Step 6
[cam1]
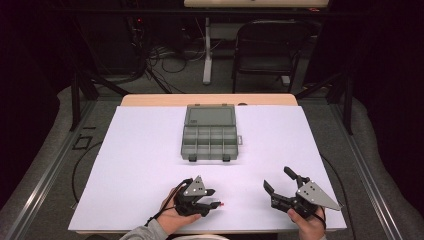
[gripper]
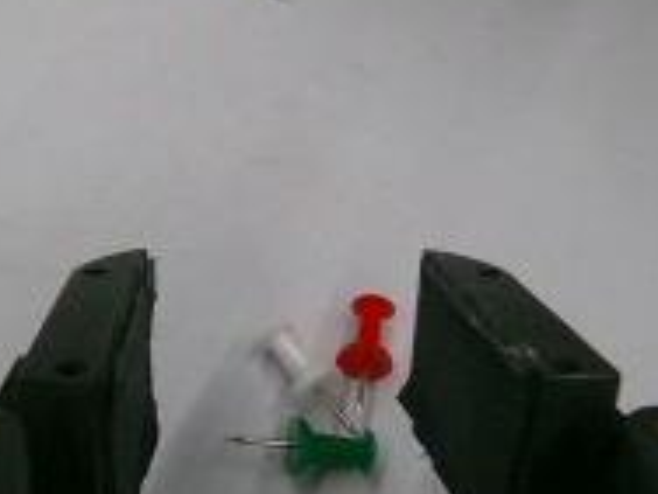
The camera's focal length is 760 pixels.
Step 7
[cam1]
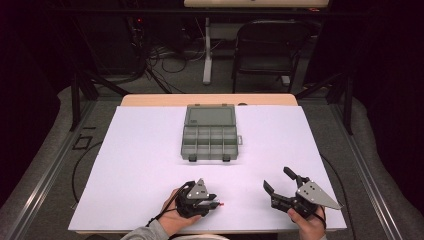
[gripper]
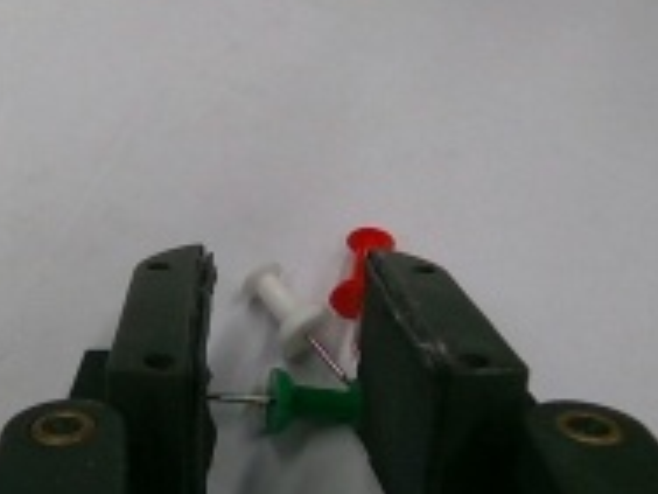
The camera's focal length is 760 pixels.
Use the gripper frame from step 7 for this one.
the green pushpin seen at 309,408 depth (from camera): 11 cm
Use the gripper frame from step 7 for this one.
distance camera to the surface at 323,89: 15 cm
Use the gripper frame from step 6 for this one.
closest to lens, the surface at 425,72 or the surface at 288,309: the surface at 288,309
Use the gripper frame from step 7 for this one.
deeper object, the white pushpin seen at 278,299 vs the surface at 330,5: the surface at 330,5
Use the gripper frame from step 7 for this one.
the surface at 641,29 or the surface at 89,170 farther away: the surface at 641,29
